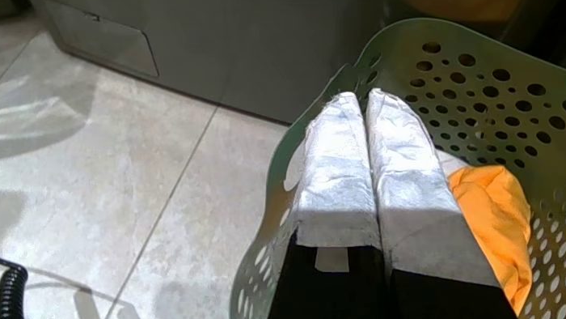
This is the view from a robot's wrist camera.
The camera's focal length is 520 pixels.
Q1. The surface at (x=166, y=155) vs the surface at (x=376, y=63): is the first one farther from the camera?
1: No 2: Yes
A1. 2

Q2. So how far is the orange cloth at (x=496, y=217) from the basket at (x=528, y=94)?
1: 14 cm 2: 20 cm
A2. 1

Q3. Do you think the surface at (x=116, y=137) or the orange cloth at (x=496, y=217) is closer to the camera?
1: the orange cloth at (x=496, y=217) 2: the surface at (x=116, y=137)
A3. 1

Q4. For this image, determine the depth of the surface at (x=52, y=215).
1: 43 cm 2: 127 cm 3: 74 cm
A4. 3

